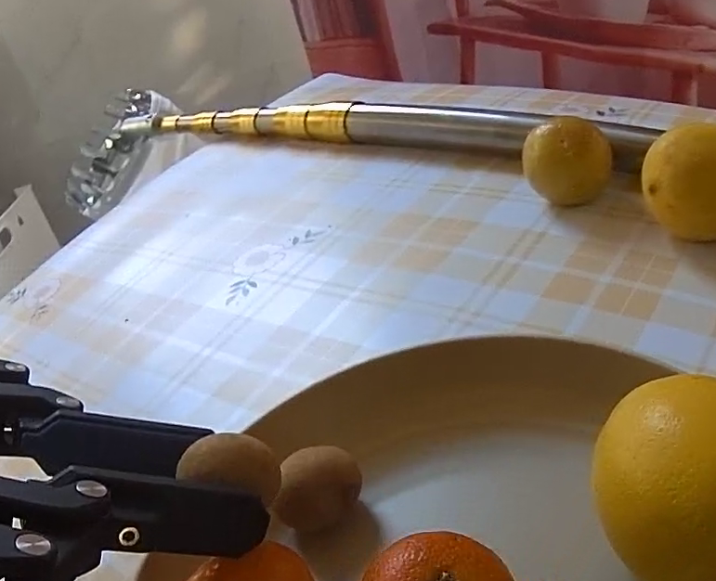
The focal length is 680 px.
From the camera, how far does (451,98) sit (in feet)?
1.73

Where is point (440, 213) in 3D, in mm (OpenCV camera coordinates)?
(44, -42, 374)

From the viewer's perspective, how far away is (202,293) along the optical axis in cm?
37.1

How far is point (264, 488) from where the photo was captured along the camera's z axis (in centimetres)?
17.8

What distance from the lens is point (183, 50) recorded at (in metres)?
1.30

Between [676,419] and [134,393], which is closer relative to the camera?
[676,419]

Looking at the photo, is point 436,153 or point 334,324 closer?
point 334,324

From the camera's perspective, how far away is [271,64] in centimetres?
133.0

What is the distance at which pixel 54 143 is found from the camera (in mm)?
1347

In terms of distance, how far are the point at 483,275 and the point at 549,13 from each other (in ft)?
1.97

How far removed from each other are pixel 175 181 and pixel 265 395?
0.30m

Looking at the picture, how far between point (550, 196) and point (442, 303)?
0.09 meters

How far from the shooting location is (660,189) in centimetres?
28.4

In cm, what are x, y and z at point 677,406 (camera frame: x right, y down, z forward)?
(7.7, 2.6, 15.5)

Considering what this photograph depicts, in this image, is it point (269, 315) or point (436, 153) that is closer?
point (269, 315)

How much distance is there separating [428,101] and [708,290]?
317 millimetres

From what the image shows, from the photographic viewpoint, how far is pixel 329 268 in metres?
0.35
